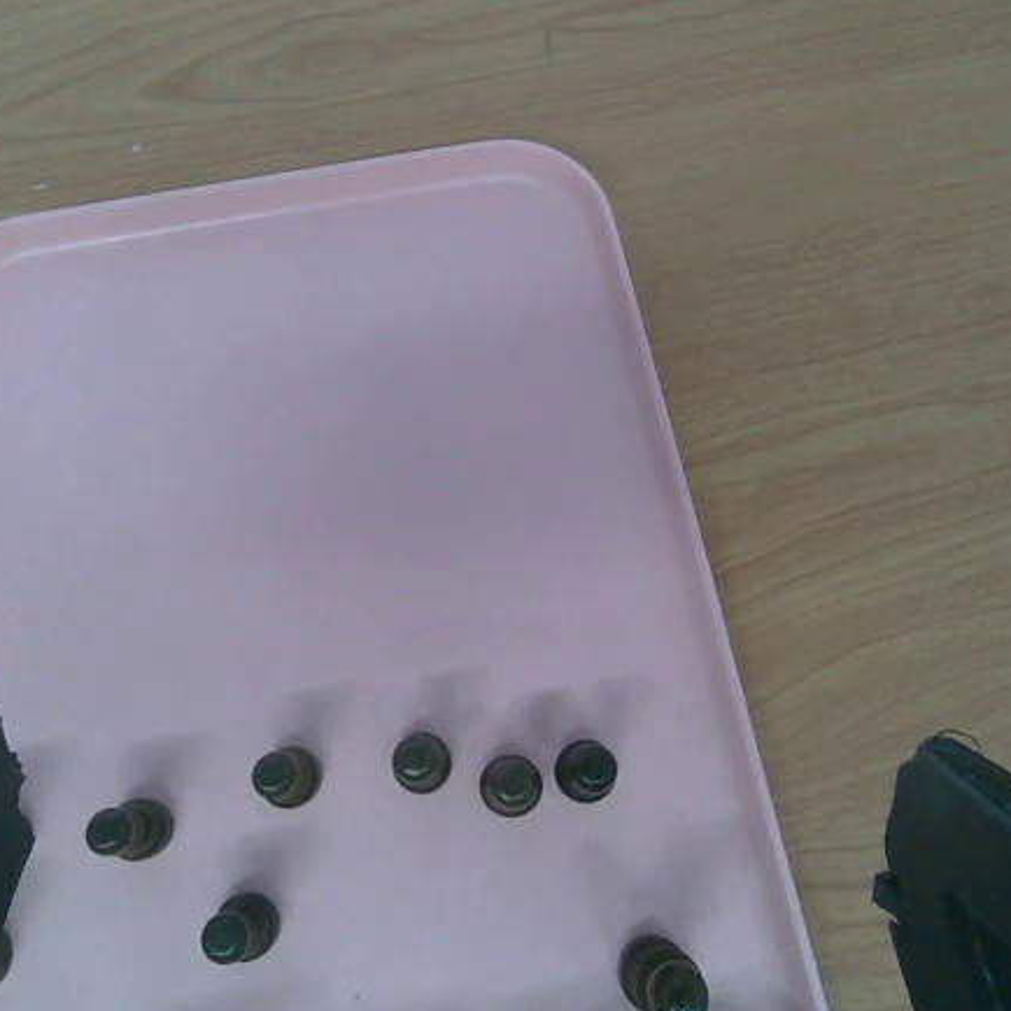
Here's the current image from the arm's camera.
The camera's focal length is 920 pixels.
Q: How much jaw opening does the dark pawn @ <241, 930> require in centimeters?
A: 1.5 centimetres
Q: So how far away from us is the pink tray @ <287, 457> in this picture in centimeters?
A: 27.3 centimetres
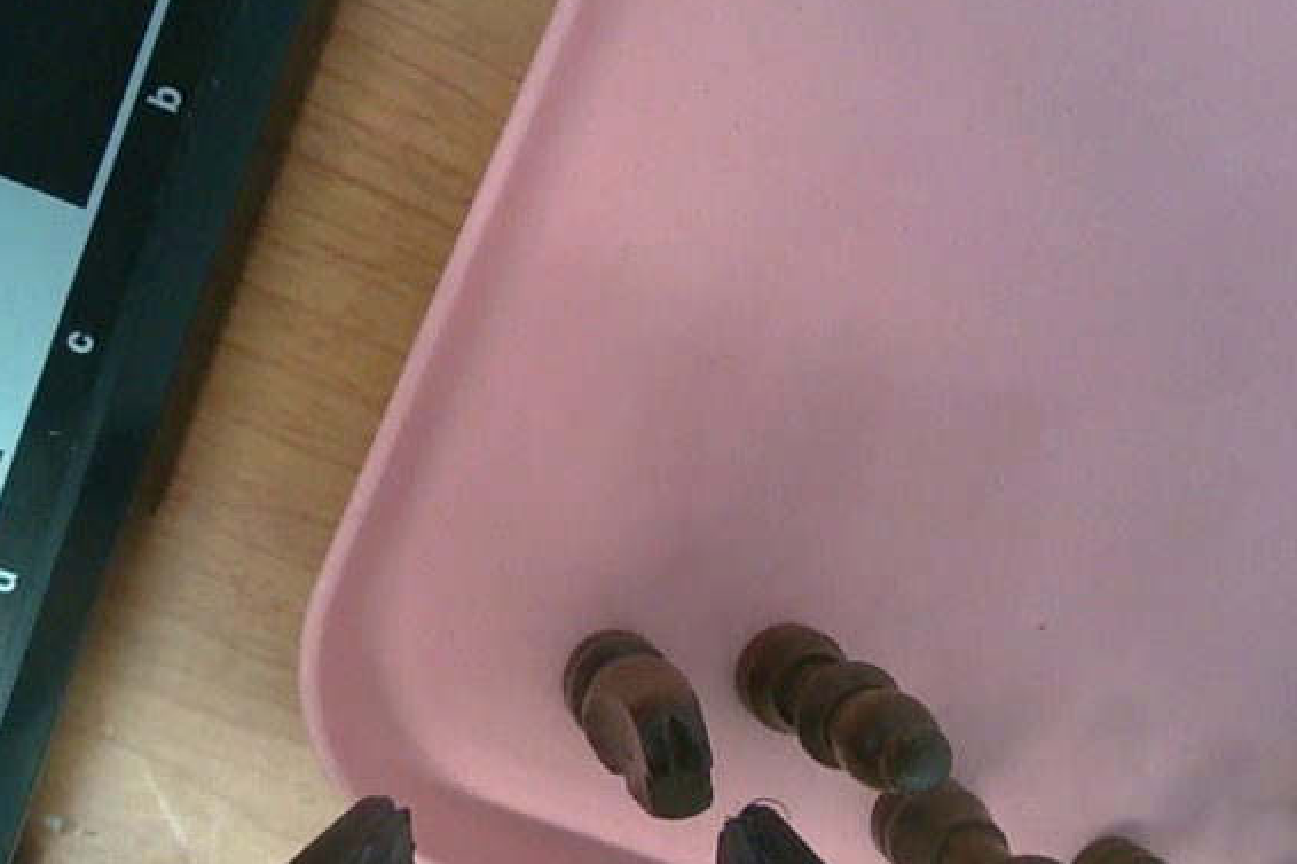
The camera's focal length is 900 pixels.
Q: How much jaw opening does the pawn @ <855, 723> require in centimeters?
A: 1.4 centimetres
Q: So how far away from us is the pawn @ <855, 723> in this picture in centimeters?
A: 11.1 centimetres
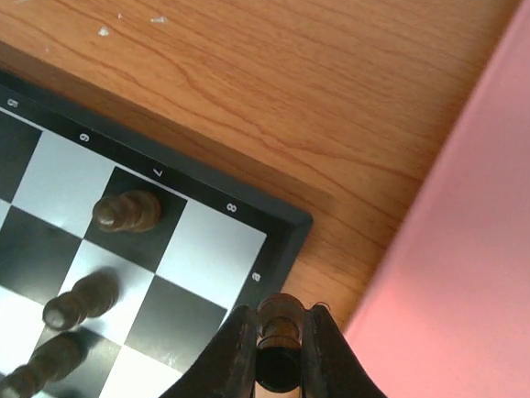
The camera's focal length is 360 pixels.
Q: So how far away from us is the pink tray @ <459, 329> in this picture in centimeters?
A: 15.0 centimetres
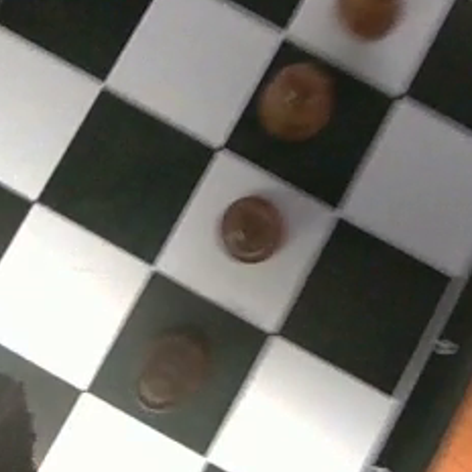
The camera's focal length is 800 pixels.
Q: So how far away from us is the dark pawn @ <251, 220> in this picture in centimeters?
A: 16.0 centimetres
